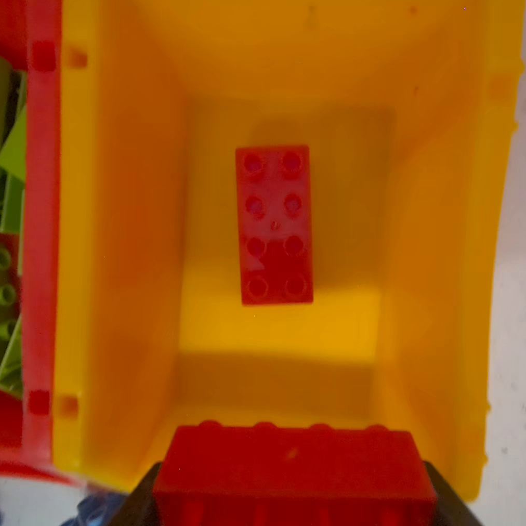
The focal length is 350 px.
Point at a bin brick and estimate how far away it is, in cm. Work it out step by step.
Position in the image: (273, 224)
Edge pixels: (238, 226), (311, 223)
Size in the image = sqrt((311 - 238)^2 + (226 - 223)^2) = 73 px
Real size: about 3.0 cm
Distance from the camera = focal length * real size / size in the image = 350 * 3.0 / 73 = 14.4 cm
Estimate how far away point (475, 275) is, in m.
0.094
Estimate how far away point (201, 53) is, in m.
0.126
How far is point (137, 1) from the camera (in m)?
0.102
